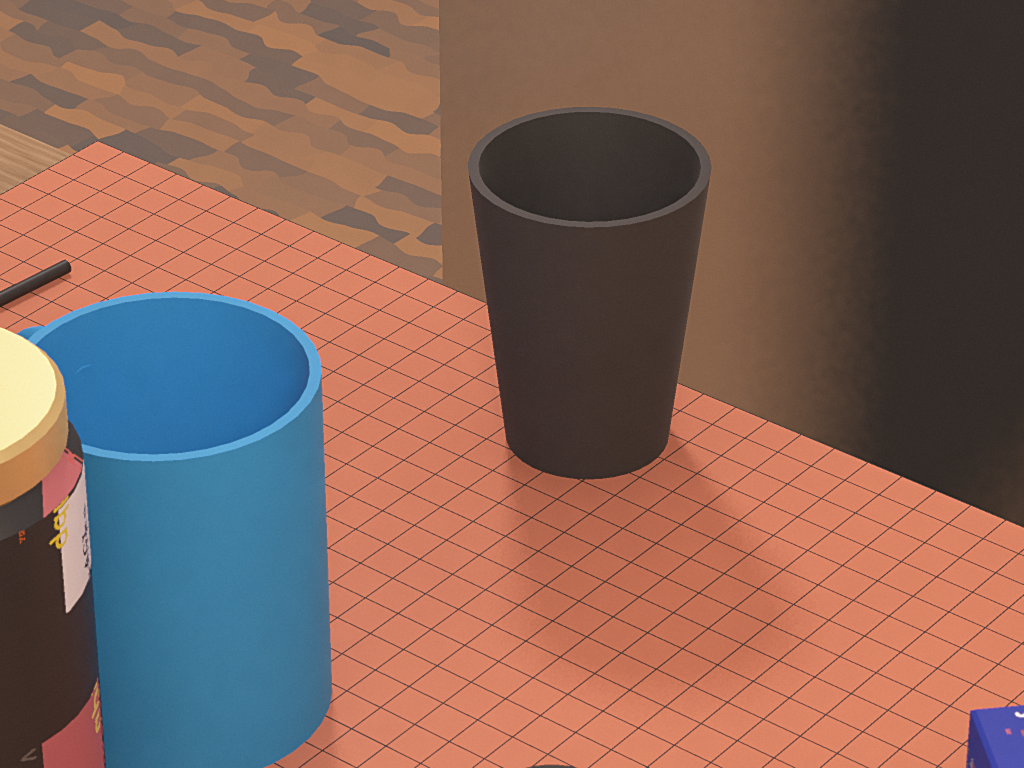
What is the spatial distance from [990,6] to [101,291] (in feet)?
1.368

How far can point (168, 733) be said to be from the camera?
1.030m

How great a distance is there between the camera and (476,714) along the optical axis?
41.91 inches

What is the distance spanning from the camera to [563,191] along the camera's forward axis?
3.824 ft

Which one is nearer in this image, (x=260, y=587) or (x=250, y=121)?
(x=260, y=587)

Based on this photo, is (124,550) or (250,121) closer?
(124,550)

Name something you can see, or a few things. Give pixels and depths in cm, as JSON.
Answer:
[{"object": "mug", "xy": [201, 525], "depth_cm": 99.7}]

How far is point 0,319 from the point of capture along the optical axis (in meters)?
1.233

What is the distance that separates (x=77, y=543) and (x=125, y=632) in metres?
0.073

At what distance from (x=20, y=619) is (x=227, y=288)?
1.069 ft

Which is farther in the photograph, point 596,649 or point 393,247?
point 393,247

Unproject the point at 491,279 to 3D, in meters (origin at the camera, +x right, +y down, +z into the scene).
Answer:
(-0.006, -0.030, 1.133)

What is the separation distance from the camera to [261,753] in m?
1.043

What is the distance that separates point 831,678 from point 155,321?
0.205m

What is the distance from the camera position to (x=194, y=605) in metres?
1.009

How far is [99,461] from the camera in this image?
987 mm

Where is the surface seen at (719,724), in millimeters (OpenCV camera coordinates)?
(55, 90, 1061)

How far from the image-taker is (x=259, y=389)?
105.6 cm
